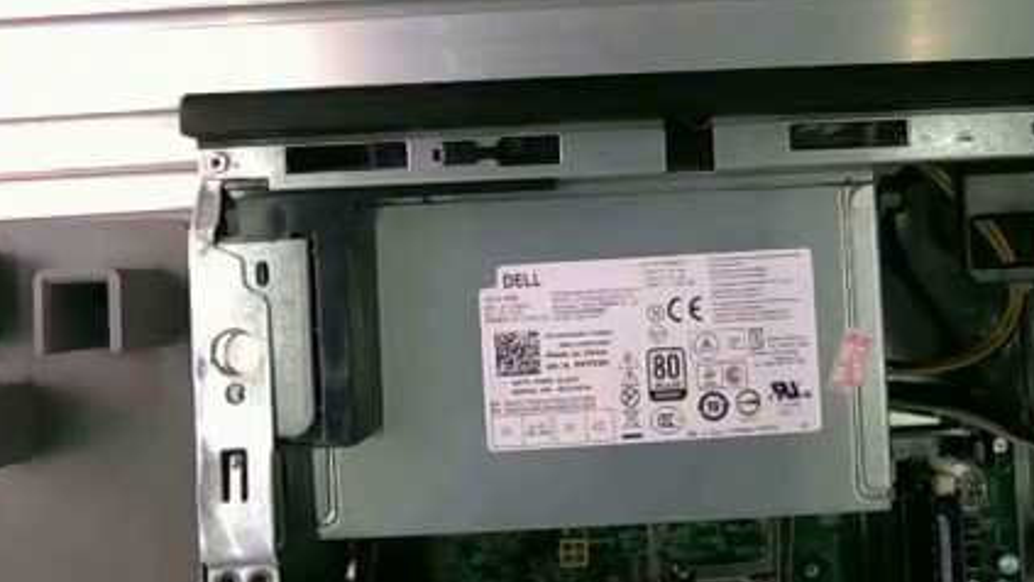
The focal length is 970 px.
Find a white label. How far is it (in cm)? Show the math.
Location: (688, 346)
Edges: (482, 359), (816, 341)
Span in the image = √((816 − 482)² + (359 − 341)²) = 334 px
Physical span ≈ 7.8 cm
Distance = focal length × physical span / span in the image = 970 × 7.8 / 334 = 22.7 cm
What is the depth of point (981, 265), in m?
0.230
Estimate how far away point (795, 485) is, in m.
0.224
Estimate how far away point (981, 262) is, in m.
0.230
